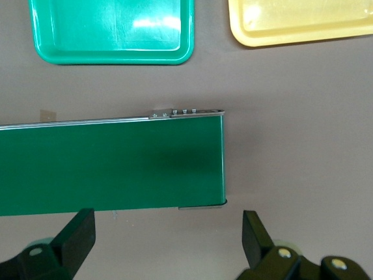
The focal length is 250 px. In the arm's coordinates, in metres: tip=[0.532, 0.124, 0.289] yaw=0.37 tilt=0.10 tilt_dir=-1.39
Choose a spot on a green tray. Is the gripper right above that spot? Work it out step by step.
Green tray: at (108, 52)
Where the gripper would land: (182, 132)
Gap right in the picture ≈ -0.122 m
Gap up in the picture ≈ 0.123 m
Picture right, in the arm's axes = (cos(yaw), sin(yaw)) = (cos(0.37), sin(0.37)) = (0.932, 0.362)
Picture up, in the arm's axes = (-sin(yaw), cos(yaw)) = (-0.362, 0.932)
Move = gap right · picture right + gap up · picture up = -0.122 · (0.932, 0.362) + 0.123 · (-0.362, 0.932) = (-0.158, 0.070) m
Goal = tip + move = (0.532, 0.124) + (-0.158, 0.070) = (0.374, 0.194) m
Distance to move = √((-0.158)² + 0.070²) = 0.173 m
Lined up (within 0.02 m)? 0.173 ≥ 0.02, so no
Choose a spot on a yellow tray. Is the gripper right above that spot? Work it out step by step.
Yellow tray: at (303, 32)
Where the gripper would land: (182, 132)
Gap right in the picture ≈ 0.194 m
Gap up in the picture ≈ 0.149 m
Picture right, in the arm's axes = (cos(yaw), sin(yaw)) = (cos(0.37), sin(0.37)) = (0.932, 0.362)
Picture up, in the arm's axes = (-sin(yaw), cos(yaw)) = (-0.362, 0.932)
Move = gap right · picture right + gap up · picture up = 0.194 · (0.932, 0.362) + 0.149 · (-0.362, 0.932) = (0.127, 0.209) m
Goal = tip + move = (0.532, 0.124) + (0.127, 0.209) = (0.659, 0.333) m
Distance to move = √(0.127² + 0.209²) = 0.245 m
Lined up (within 0.02 m)? 0.245 ≥ 0.02, so no
